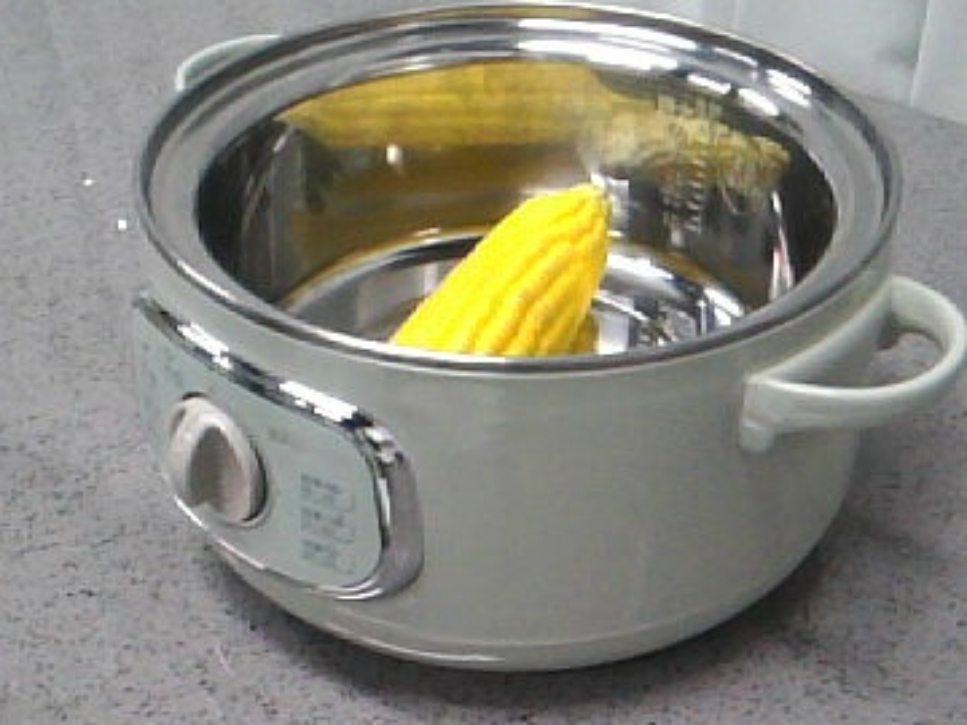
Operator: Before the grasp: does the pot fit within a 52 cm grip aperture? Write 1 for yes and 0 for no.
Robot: 1
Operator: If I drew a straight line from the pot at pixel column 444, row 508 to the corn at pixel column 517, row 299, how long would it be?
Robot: Approx. 10.3 cm.
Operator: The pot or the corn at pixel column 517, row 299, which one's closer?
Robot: The pot.
